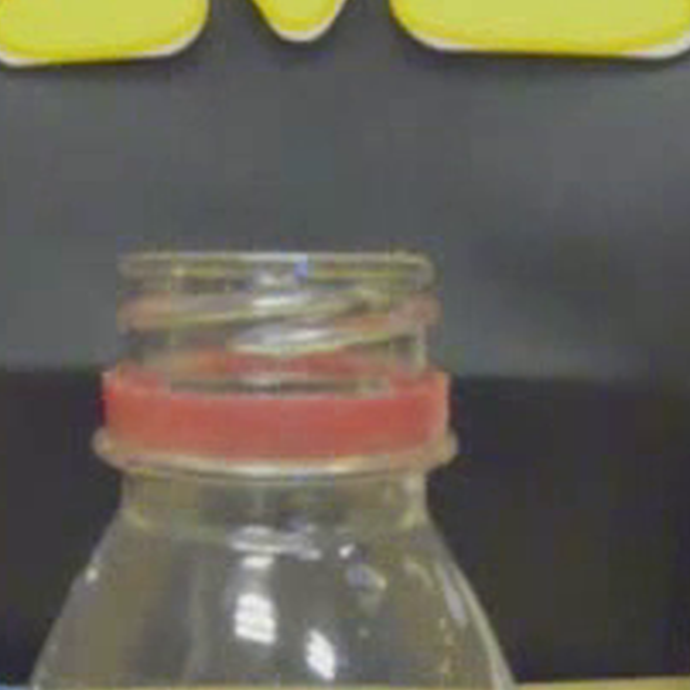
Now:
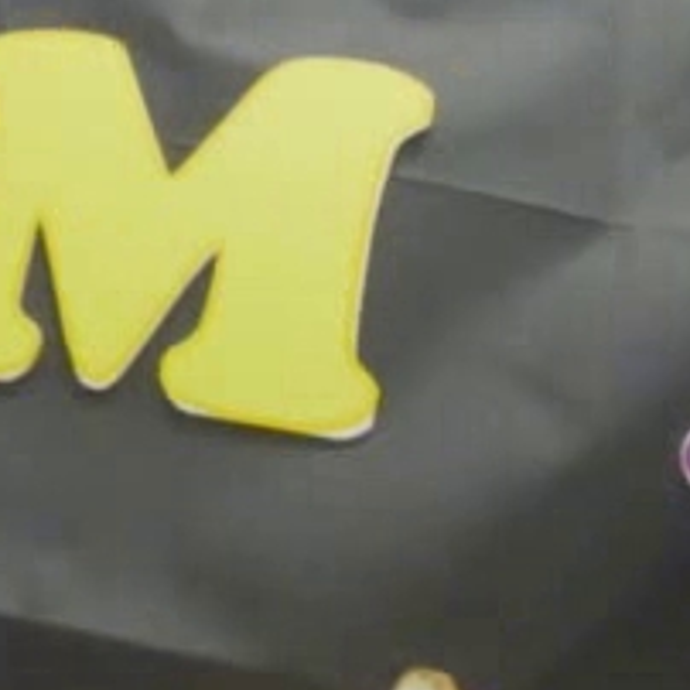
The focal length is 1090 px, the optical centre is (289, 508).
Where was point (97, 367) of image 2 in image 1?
[298, 12]
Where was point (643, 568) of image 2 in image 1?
out of view
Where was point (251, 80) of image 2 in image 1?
out of view
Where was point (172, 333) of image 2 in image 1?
out of view
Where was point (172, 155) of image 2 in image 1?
out of view
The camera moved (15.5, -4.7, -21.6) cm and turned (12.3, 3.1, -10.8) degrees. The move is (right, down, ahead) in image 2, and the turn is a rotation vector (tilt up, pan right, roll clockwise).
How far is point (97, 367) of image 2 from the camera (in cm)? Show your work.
Match in image 1: (298, 12)
Lens distortion: too large to triangulate
Estimated depth ~ 74.7 cm
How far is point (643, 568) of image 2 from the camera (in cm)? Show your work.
Match in image 1: out of view, so can't triangulate
Estimated depth ~ 71.1 cm
